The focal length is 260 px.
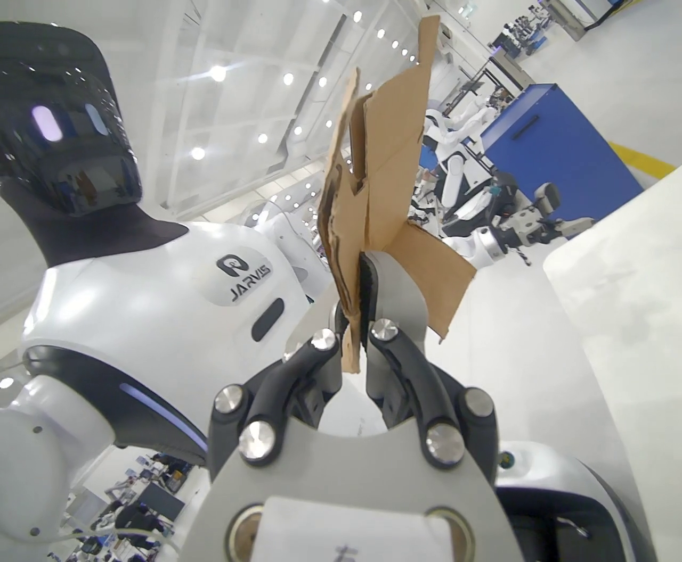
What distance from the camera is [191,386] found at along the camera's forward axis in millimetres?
232

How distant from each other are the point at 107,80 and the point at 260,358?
1.295ft

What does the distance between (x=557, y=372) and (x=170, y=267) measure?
1468 millimetres

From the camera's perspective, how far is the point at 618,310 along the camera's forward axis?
0.43 metres

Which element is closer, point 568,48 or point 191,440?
point 191,440

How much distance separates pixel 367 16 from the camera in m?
4.80

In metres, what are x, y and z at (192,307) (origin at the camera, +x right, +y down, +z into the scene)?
(-0.156, 0.038, 0.246)

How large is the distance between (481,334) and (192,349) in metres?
1.77

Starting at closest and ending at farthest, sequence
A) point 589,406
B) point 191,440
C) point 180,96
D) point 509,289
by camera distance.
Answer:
point 191,440 → point 589,406 → point 509,289 → point 180,96

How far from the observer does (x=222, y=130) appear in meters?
4.43

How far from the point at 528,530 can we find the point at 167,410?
0.88 m

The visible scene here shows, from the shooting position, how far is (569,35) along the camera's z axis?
4477mm

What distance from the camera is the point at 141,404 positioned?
0.22m

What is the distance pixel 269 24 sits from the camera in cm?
368.9

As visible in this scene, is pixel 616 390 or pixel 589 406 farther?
pixel 589 406

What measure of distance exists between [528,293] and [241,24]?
486.6 cm

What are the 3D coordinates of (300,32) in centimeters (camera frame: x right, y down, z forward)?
(-85.6, -404.4, 413.4)

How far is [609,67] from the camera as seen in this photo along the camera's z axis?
9.035 ft

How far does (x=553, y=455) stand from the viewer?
60.8 centimetres

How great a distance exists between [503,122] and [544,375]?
4.563 ft

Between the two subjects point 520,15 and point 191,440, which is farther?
point 520,15

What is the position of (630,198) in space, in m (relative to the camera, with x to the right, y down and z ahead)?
(1.407, -0.356, 1.213)

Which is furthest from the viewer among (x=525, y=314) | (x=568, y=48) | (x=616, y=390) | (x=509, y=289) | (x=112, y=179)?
(x=568, y=48)
